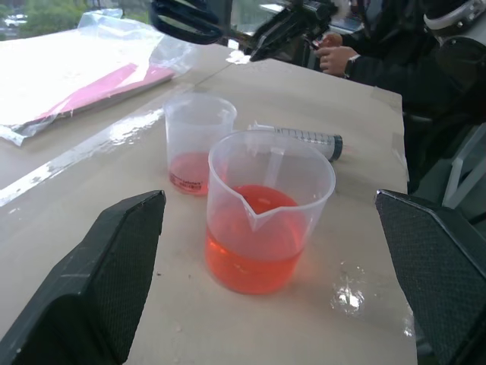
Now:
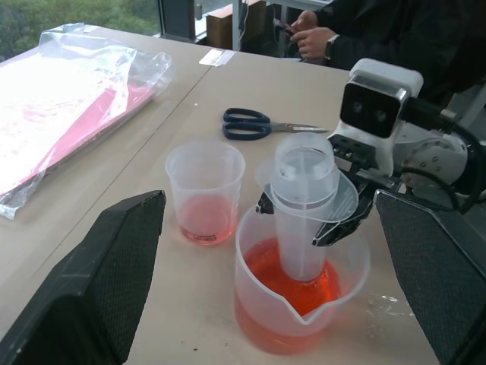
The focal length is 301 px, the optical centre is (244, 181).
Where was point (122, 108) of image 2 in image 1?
[140, 78]
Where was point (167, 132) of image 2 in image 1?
hidden
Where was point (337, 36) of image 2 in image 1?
[358, 56]
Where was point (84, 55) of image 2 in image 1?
[117, 35]
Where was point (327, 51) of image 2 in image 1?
[347, 68]
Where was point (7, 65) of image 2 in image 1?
[48, 36]
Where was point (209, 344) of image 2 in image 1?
[174, 272]
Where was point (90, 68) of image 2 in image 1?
[119, 46]
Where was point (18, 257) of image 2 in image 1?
[16, 177]
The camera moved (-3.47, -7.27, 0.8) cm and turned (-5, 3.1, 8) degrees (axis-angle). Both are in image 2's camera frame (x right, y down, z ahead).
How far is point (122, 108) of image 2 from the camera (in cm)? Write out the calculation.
In image 1: (140, 78)
Lens distortion: small
Without the rotation = (140, 78) rotated by (5, -3.1, -8) degrees = (102, 63)
Shift in y = 63 - 108 = -45 px
Pixels from centre = 63 - 181 = -118 px
Depth = (focal length * move down - pixels from centre * move ahead) / shift = (301 * (-7.27) - (-118) * 0.8) / (-45) = (-2188.27 - (-94.4)) / (-45) = -2093.87 / (-45) = 46.5 cm
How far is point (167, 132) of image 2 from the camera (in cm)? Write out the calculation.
In image 1: hidden, so can't triangulate
Estimated depth: about 46.5 cm
